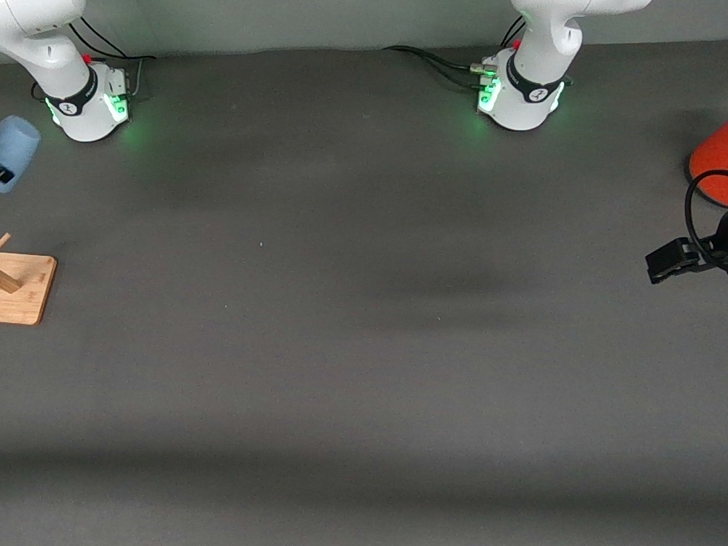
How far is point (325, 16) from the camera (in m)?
1.253
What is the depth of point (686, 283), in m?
1.078
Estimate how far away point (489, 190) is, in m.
1.171
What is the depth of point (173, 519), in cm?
96.5
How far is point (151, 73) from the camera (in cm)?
132.7
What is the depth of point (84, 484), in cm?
98.9
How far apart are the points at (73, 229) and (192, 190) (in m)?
0.285
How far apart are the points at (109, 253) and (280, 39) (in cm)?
68.8
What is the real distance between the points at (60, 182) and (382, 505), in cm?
100.1
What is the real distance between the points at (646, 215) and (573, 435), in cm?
52.1
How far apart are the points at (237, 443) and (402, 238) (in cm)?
55.2
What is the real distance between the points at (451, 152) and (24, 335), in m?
1.033
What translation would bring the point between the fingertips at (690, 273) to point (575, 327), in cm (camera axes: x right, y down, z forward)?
7.3, 9.9, 39.9
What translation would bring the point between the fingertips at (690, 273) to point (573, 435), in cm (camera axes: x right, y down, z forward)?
2.9, 29.6, 32.7
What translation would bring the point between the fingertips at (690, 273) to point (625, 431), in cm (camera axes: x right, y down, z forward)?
12.6, 28.8, 32.5
